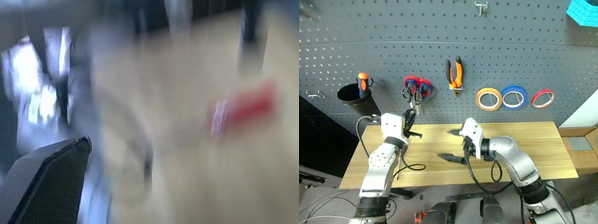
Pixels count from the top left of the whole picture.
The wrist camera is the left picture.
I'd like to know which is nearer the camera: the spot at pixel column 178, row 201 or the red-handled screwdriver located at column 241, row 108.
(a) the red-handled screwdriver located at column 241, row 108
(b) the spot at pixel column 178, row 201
(b) the spot at pixel column 178, row 201

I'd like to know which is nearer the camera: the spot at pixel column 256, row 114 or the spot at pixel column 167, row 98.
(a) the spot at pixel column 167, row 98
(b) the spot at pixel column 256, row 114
(b) the spot at pixel column 256, row 114

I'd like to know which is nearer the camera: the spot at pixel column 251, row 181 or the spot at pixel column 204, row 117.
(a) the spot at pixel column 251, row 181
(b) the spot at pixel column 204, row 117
(a) the spot at pixel column 251, row 181

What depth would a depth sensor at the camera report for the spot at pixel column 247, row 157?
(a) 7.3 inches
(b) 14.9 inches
(b) 14.9 inches

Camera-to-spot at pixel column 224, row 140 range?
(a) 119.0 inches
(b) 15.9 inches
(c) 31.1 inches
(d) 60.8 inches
(b) 15.9 inches

